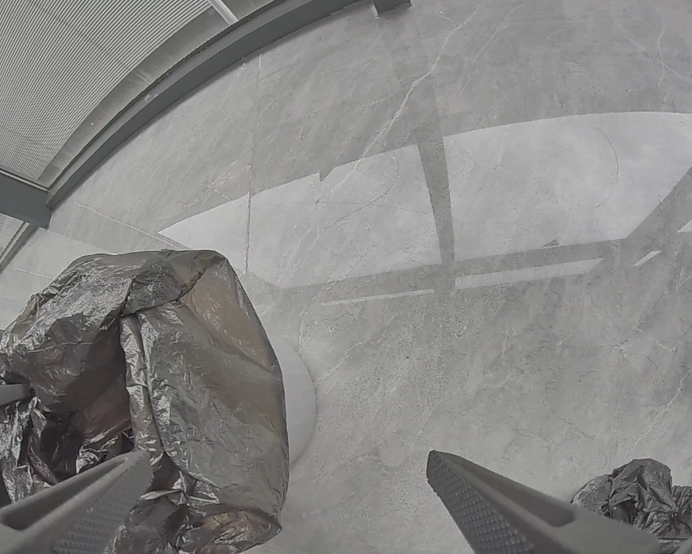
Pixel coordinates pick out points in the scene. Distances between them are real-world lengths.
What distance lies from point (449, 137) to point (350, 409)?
1.110 ft

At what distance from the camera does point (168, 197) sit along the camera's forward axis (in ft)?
1.722

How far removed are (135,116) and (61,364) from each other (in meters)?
0.853

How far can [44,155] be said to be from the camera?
2.322 ft

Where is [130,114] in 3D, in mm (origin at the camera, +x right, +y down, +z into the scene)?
(-585, -489, 654)

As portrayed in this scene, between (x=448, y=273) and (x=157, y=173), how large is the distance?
2.070 ft

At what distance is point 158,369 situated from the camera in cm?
10.3

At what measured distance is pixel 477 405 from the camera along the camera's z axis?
27.0 centimetres

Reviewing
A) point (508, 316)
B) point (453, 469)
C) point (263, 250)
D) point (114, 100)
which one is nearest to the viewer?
point (453, 469)

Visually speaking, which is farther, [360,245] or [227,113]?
[227,113]

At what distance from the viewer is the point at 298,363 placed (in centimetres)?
33.4

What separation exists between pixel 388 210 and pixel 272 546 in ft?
1.456

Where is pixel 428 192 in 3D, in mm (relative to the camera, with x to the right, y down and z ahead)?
(97, -97, 343)

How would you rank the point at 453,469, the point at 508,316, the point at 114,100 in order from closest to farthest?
the point at 453,469 < the point at 508,316 < the point at 114,100

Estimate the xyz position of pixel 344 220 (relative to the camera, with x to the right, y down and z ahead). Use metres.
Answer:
(-0.001, -0.069, 0.370)

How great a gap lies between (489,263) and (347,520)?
315 mm

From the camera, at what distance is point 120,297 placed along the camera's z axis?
0.349ft

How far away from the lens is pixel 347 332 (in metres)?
0.332

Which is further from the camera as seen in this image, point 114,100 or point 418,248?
point 114,100

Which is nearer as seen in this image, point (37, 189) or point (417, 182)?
point (417, 182)

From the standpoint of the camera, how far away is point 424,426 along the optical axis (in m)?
0.278

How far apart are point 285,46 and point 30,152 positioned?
1.010 metres

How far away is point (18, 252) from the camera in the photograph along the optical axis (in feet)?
3.510
